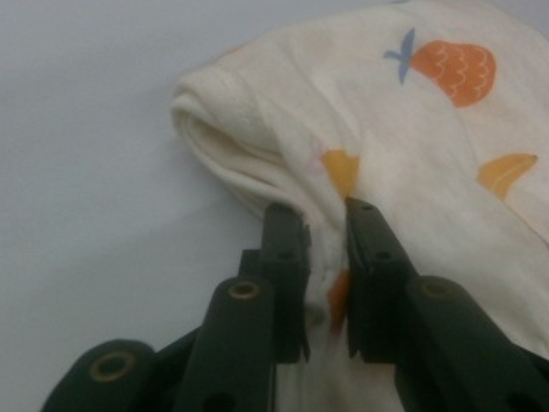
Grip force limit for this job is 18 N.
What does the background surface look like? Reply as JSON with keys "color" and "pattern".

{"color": "pale grey-white", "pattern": "plain"}

farther from camera: pixel column 215, row 325 than the spot near column 399, row 156?

No.

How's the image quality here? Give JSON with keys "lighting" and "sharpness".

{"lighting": "dim", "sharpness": "soft"}

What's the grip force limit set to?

The grip force limit is 18 N.

Which is more close to camera, pixel column 44, row 381 or pixel column 133, row 60?

pixel column 44, row 381

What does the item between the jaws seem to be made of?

It seems to be made of a soft, thin fabric.

